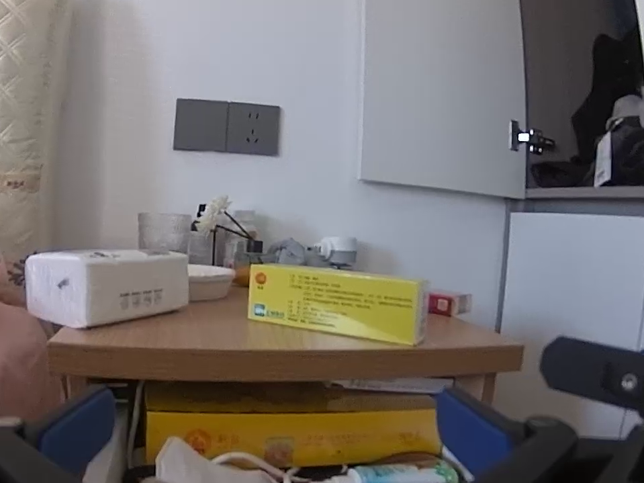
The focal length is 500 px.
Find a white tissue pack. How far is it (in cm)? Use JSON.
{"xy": [81, 287], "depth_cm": 37.8}
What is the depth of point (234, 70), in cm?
78.7
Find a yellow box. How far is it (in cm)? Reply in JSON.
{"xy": [319, 299], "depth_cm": 43.6}
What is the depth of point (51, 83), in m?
0.64
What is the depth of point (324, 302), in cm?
43.4
